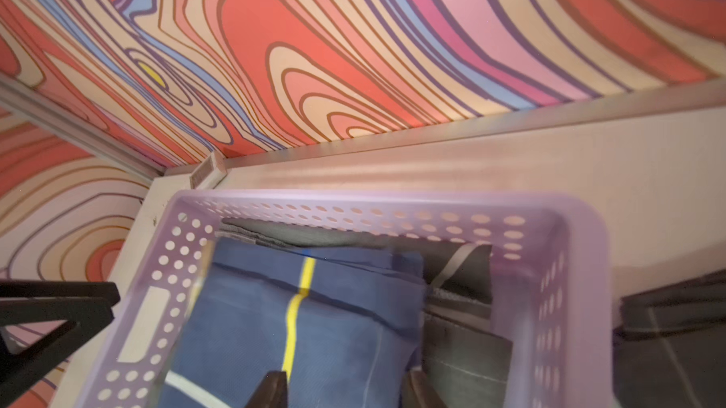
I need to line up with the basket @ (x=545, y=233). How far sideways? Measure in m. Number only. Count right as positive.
+0.090
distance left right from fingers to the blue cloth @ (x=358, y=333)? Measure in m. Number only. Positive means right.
+0.003
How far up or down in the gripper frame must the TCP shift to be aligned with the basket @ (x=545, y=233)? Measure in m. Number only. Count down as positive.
-0.031
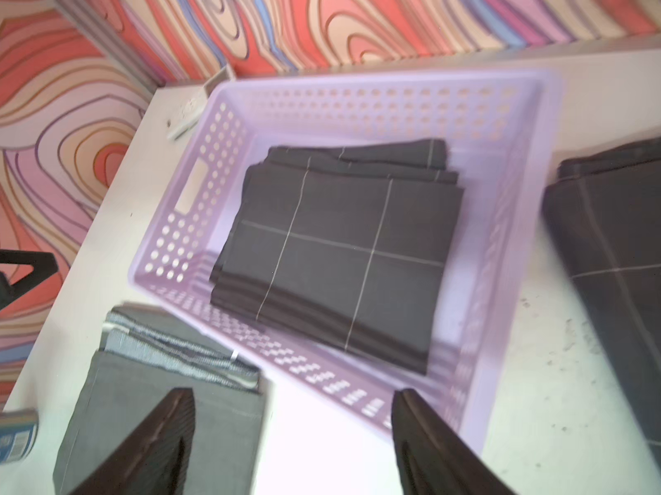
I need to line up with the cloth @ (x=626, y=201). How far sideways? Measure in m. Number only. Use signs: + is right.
+0.234
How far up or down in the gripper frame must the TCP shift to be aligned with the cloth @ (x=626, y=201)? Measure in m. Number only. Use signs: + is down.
-0.026
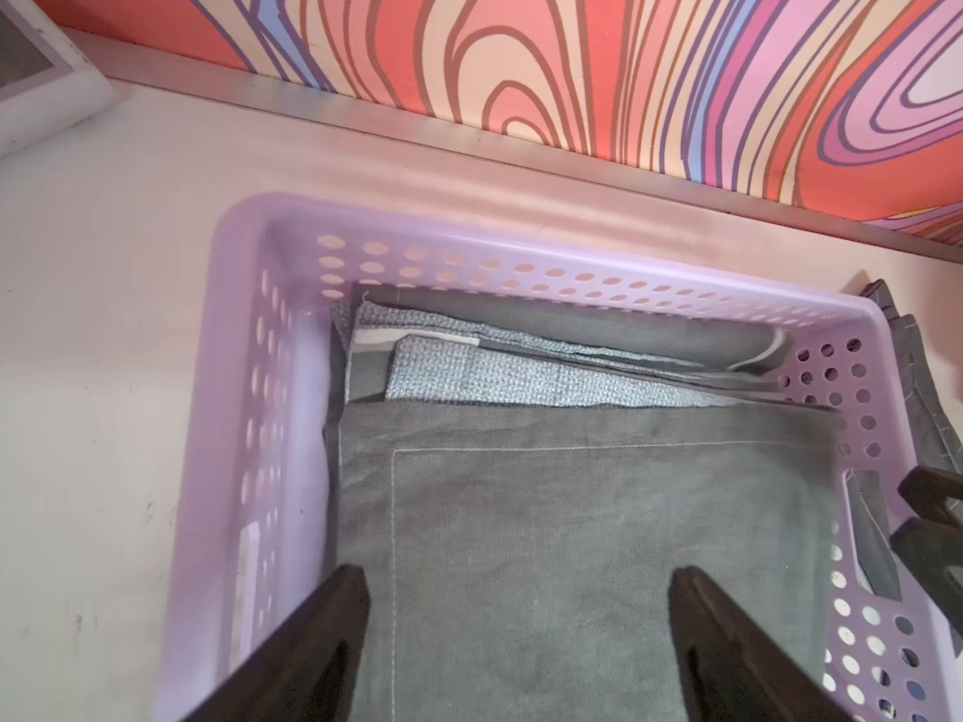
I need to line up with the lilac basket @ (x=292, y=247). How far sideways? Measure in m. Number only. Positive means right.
-0.078
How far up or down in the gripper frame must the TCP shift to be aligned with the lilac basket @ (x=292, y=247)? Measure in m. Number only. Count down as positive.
-0.055
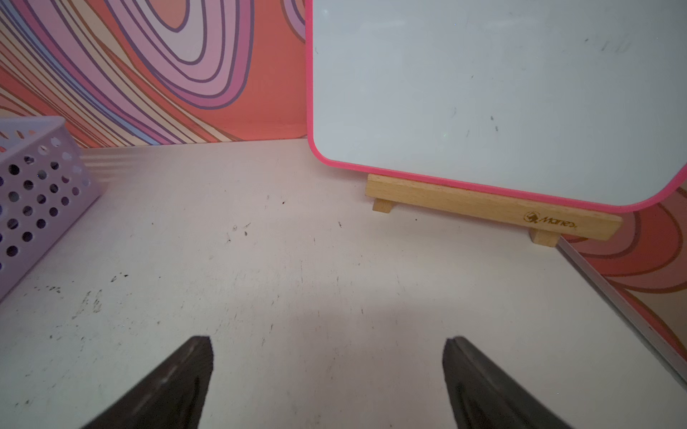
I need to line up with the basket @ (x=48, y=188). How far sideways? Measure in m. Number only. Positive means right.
-0.266
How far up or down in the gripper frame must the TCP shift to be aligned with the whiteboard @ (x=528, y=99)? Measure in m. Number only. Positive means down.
-0.080
